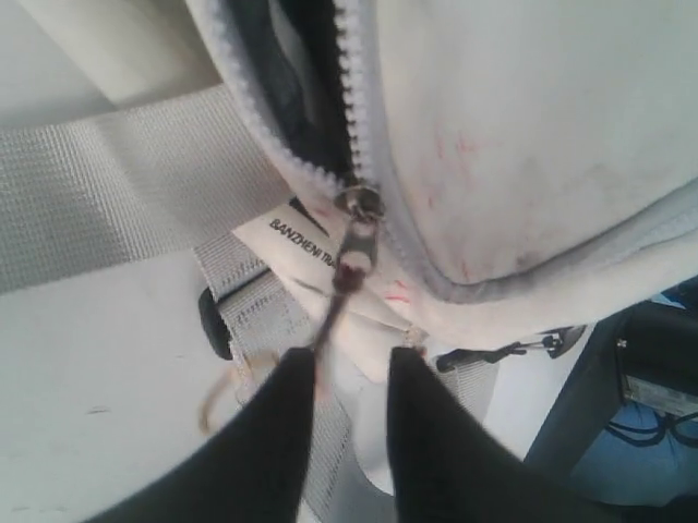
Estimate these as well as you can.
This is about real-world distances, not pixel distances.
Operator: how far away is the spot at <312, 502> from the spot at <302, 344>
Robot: Around 71 mm.
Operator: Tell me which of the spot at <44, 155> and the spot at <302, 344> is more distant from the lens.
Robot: The spot at <302, 344>, by depth.
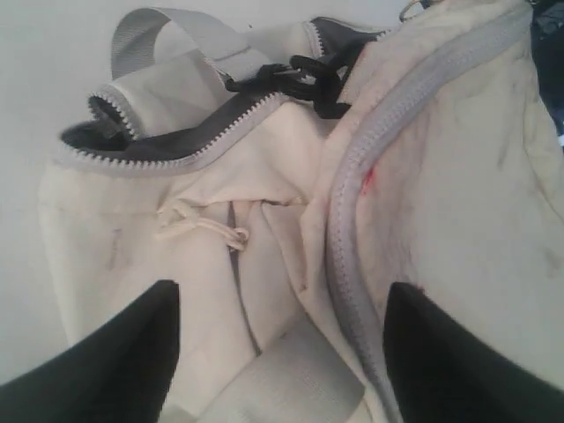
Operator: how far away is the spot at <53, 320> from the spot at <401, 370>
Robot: Around 189 mm.
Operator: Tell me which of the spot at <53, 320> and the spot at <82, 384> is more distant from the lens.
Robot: The spot at <53, 320>, by depth.
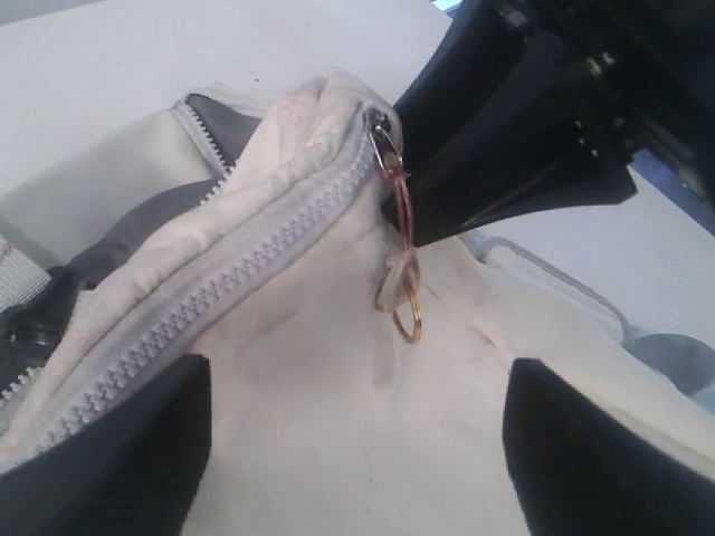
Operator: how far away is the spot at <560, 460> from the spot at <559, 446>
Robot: Around 2 mm.
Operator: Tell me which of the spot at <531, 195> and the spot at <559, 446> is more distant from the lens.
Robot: The spot at <531, 195>, by depth.
